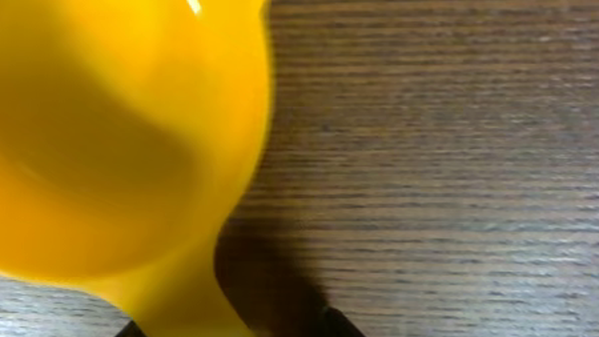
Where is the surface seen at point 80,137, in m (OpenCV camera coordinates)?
(-0.043, -0.006, 0.081)

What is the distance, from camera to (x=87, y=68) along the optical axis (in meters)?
0.080

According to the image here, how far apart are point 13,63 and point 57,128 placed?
0.014 m

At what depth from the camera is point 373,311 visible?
9.8cm

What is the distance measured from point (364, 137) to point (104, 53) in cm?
5.4

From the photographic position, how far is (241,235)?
95 mm

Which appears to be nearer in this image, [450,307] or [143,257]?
[143,257]

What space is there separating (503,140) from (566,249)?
0.027 meters

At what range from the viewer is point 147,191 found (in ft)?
0.264

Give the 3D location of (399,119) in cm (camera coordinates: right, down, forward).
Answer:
(2.0, -1.0, 9.0)

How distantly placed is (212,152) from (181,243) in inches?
0.71

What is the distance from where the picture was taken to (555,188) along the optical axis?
9.3 cm

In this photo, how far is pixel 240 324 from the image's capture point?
0.077 m

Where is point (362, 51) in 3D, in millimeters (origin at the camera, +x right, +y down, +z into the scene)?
(12, -23, 88)

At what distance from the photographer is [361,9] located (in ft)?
0.282

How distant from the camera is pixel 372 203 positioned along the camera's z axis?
0.308ft

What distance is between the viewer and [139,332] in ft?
0.243

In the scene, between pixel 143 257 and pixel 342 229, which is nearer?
pixel 143 257
